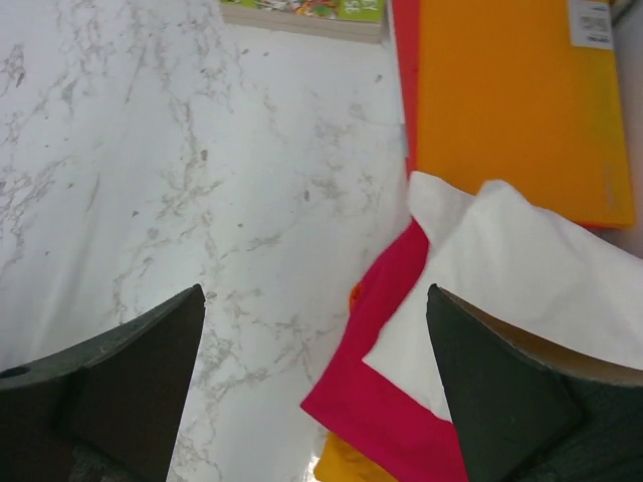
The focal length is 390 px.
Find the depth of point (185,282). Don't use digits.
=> seventeen inches
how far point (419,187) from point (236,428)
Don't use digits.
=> twelve inches
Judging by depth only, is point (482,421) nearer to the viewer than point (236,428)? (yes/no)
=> yes
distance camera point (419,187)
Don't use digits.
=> fifteen inches
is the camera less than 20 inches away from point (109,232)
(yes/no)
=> yes
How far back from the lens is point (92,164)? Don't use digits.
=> eighteen inches
